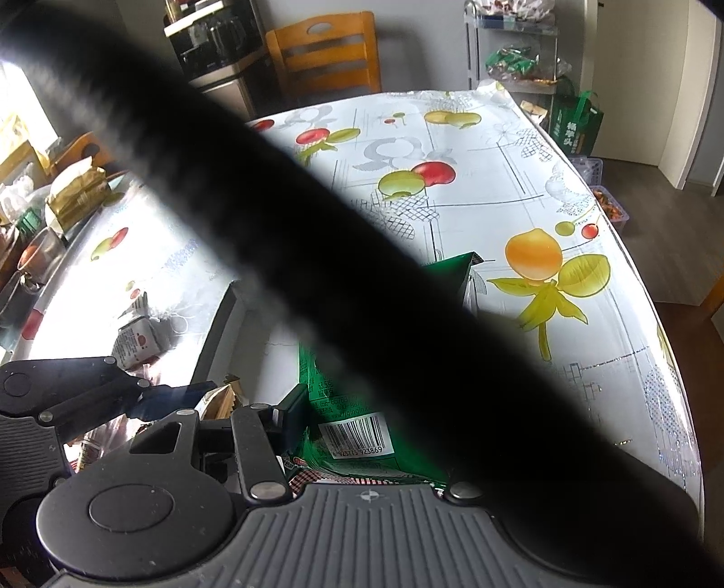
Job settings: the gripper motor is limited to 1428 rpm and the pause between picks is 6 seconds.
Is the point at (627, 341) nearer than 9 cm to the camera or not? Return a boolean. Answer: False
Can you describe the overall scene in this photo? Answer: A black gripper reaches over a table covered with a fruit-patterned cloth, where a green packet with a barcode sits in a pale box. A thick, blurry black cable or strap cuts diagonally across the view. Behind the table are a wooden chair, a shelf with bags on it and a doorway.
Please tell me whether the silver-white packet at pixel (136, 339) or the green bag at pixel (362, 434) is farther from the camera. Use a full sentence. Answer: Of the silver-white packet at pixel (136, 339) and the green bag at pixel (362, 434), the one with the larger depth is the silver-white packet.
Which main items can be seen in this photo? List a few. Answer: Table, green packet, white box, wooden chair, shelf, black gripper
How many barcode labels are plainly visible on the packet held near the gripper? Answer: There is one barcode label plainly visible.
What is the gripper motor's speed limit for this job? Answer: 1428 rpm
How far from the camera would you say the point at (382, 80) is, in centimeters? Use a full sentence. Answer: Along the camera's viewing axis, the point at (382, 80) is 119.7 cm out.
